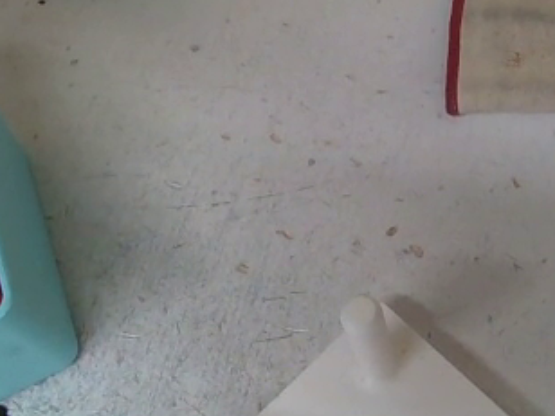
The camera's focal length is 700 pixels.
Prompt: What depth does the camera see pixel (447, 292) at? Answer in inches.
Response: 11.5

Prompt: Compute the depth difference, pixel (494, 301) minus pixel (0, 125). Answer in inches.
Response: -2.1

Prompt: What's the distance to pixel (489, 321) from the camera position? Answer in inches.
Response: 11.1

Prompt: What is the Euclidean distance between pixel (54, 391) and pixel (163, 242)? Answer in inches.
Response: 3.1

